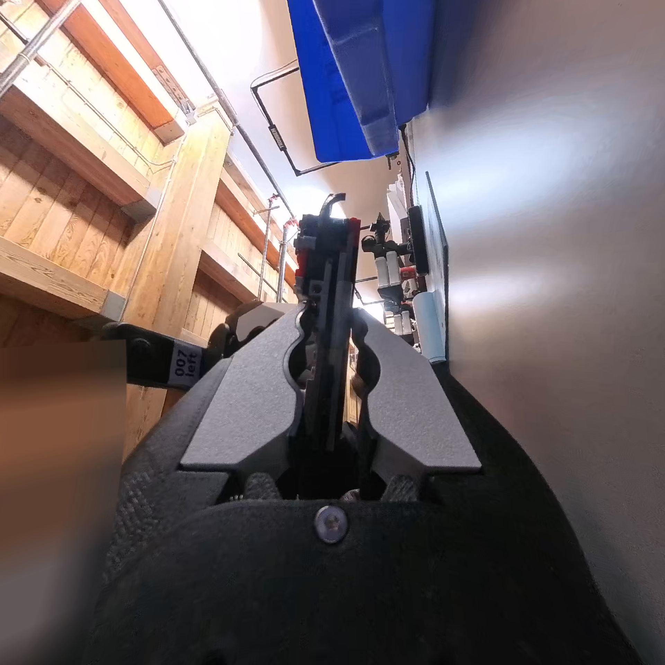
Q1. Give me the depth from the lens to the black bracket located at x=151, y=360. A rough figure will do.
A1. 23 centimetres

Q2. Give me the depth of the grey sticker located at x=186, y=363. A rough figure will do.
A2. 26 centimetres

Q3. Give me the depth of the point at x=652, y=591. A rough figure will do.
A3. 4 centimetres

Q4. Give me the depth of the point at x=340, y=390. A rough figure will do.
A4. 14 centimetres

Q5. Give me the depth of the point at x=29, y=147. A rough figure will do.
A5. 207 centimetres

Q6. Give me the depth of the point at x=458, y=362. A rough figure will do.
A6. 26 centimetres

